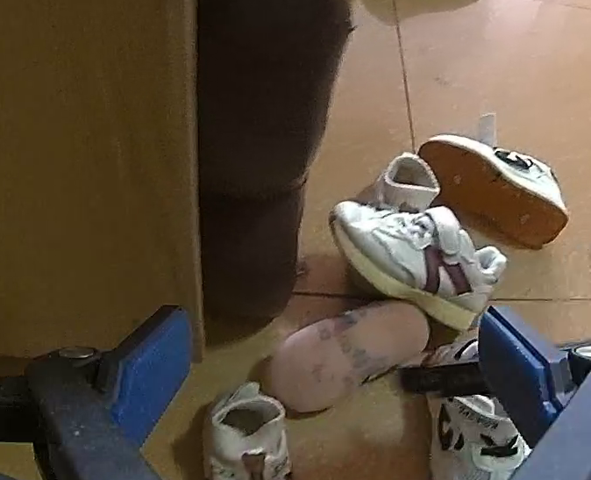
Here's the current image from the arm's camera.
Please estimate how far the small white high-top @ x=251, y=440 lies from the tan sole @ x=496, y=190. Measure in mm. Roughly is fine. Answer: 330
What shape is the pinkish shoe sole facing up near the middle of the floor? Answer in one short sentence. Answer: It is a long oval with rounded ends.
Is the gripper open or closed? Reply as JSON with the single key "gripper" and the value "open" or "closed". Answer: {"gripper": "open"}
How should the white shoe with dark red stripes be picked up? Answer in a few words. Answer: Grip its sides gently, lift slowly.
